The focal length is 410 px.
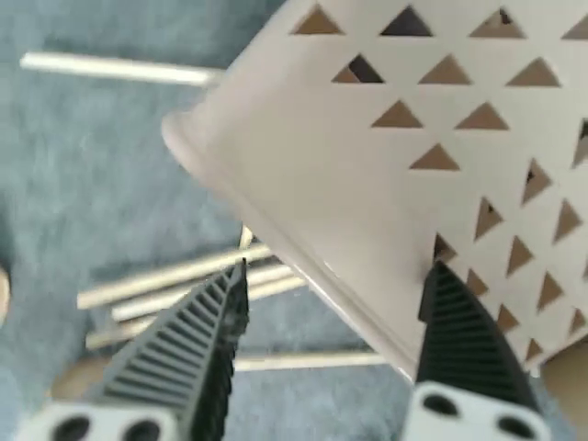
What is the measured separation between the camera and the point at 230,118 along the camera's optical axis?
0.377 ft

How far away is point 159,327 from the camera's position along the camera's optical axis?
96 mm

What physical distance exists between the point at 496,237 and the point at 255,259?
0.106 meters

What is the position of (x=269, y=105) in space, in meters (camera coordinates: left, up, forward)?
(0.007, 0.032, 0.114)

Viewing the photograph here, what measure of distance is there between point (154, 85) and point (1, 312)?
0.144 m

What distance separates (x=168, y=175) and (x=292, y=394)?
0.428 feet

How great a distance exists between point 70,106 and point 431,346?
6.76 inches

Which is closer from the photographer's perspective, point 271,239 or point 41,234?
point 271,239

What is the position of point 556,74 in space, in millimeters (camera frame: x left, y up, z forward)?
(-72, 40, 114)

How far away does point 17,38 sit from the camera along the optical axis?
17.1cm

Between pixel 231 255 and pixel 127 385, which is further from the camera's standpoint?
pixel 231 255

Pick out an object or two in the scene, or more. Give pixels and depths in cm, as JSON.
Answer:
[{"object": "basket wall", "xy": [367, 211], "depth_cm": 12.6}]

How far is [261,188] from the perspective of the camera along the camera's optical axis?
0.398ft

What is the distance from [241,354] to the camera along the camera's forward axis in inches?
8.61

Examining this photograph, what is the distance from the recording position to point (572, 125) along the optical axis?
11.9cm

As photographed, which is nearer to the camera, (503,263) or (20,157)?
(503,263)

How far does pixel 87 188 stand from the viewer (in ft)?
0.626

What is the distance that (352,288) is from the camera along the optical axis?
0.134m
